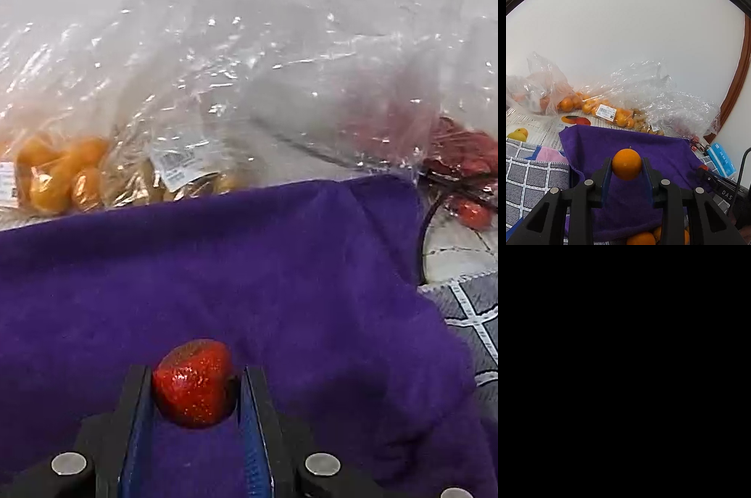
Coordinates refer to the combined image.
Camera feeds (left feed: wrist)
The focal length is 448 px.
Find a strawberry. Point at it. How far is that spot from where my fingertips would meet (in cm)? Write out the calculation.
Where the fingertips would meet: at (199, 389), depth ≈ 12.9 cm
Strawberry: at (193, 383), depth ≈ 10.7 cm
Ahead = object depth − fingertip depth = 10.7 − 12.9 = -2.2 cm
Right of the fingertips ≈ -0.2 cm
Down from the fingertips ≈ -0.8 cm
Straight-line distance = √(ahead² + right² + down²) = √((-2.2)² + (-0.2)² + (-0.8)²) = 2.3 cm
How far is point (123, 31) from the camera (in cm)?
30.8
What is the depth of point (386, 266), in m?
0.191
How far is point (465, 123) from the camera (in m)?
0.285
